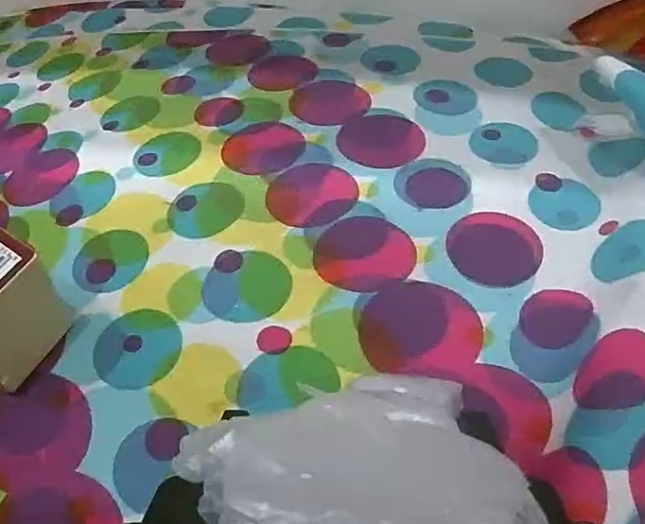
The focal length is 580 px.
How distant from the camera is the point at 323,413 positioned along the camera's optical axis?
0.103 metres

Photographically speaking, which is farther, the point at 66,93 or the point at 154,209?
the point at 66,93

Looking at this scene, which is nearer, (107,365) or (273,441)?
(273,441)

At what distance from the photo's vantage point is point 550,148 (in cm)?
19.2

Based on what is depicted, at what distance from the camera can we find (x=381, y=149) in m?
0.193

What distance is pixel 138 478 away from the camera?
12.3cm

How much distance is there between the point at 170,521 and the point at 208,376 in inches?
2.22

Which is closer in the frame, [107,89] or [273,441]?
[273,441]

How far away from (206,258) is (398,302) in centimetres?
5.6

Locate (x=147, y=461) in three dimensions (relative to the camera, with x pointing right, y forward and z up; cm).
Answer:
(-4.1, 12.6, -4.6)

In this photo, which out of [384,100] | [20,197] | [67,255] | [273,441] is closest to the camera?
[273,441]

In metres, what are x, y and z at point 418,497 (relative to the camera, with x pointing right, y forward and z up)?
(0.015, 0.085, -0.037)

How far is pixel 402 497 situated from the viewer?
85 mm

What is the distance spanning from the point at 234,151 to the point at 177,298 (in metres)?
0.063

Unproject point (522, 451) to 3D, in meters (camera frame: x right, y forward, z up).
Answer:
(0.045, 0.122, -0.043)

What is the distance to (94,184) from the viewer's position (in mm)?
189

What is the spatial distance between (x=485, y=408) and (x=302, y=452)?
0.179 feet

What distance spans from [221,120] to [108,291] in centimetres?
8.2

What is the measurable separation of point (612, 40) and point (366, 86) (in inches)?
4.89

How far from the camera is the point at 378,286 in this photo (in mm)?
156

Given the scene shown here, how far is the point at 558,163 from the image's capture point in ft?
0.613

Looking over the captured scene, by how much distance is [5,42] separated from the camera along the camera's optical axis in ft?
0.902

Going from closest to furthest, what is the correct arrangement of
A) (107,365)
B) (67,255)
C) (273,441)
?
(273,441) < (107,365) < (67,255)
